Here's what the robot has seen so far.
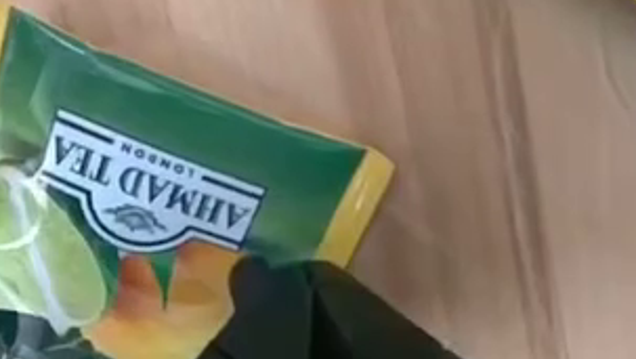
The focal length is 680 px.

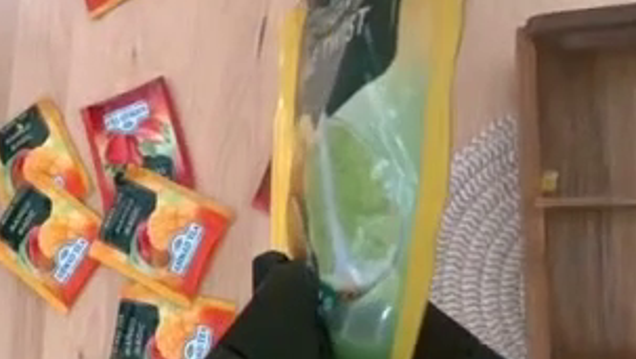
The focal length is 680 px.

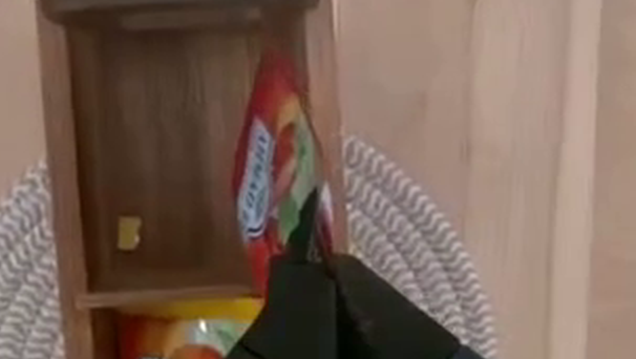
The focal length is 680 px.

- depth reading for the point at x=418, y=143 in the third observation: 24.5 cm
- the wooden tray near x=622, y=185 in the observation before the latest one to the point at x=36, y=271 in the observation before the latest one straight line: 34.8 cm
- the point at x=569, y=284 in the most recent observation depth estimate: 25.5 cm
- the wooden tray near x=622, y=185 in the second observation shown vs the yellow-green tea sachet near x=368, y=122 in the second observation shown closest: The yellow-green tea sachet
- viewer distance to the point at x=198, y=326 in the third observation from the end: 10.0 cm
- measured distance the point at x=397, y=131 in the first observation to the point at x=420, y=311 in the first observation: 2.7 cm
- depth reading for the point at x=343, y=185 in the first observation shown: 9.4 cm
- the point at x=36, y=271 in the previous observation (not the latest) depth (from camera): 43.3 cm
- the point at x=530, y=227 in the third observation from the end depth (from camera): 9.1 cm
